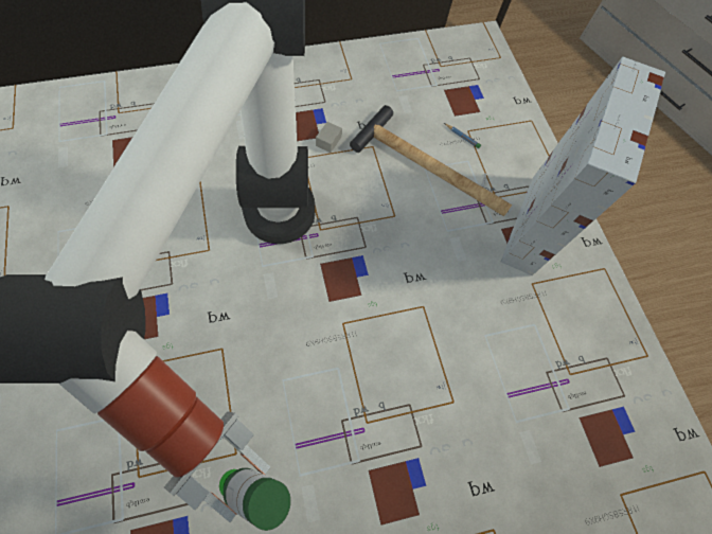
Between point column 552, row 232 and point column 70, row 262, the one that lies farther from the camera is point column 552, row 232.
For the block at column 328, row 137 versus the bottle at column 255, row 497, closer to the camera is the bottle.
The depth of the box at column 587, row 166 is 55 centimeters.
